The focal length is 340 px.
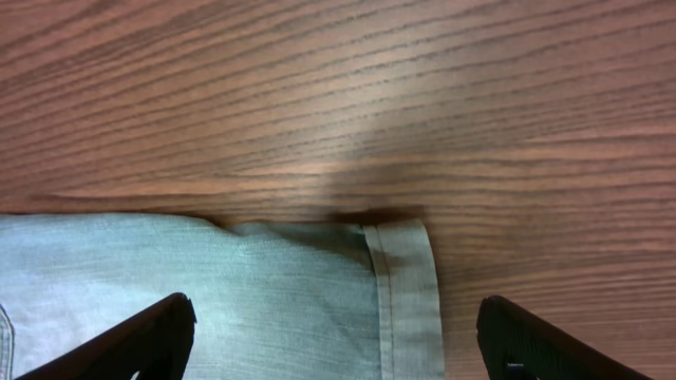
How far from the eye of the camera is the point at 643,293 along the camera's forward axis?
0.660 feet

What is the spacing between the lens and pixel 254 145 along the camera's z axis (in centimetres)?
21.8

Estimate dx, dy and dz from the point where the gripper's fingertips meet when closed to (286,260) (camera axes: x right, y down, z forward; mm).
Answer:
(-30, 10, 120)

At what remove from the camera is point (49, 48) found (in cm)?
22.5

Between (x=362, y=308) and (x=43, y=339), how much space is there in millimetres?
250

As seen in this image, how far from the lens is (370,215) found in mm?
215

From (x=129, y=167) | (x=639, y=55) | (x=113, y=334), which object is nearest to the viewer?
(x=113, y=334)

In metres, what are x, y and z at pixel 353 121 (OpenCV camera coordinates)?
(0.011, -0.040, 0.207)

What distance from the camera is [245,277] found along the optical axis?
0.23m

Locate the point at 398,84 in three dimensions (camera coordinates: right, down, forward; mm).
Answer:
(37, -61, 200)

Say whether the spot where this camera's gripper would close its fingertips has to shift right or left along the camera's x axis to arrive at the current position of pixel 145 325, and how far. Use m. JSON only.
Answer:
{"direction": "left", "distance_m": 0.041}

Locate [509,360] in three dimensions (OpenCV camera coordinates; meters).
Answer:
(0.042, 0.041, 0.081)

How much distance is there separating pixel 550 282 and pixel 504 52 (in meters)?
0.14

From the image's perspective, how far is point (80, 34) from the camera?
0.22m

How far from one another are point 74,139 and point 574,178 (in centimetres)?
32.1

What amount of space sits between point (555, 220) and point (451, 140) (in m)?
0.08

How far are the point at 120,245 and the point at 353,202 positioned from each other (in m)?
0.17

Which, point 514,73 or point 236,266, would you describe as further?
point 236,266

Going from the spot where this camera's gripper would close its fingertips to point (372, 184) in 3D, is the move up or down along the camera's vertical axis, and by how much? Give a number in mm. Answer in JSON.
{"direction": "up", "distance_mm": 37}

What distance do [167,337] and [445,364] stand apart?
7.87 inches

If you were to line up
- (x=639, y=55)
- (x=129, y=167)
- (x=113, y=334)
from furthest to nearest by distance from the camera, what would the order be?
(x=129, y=167)
(x=639, y=55)
(x=113, y=334)

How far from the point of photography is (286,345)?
0.23m

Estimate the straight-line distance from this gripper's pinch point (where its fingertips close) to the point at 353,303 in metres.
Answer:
0.12

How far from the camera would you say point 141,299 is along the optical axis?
24.4 centimetres

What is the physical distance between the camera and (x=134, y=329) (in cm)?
7.2

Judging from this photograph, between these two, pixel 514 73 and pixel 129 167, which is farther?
pixel 129 167

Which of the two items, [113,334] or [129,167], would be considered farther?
[129,167]
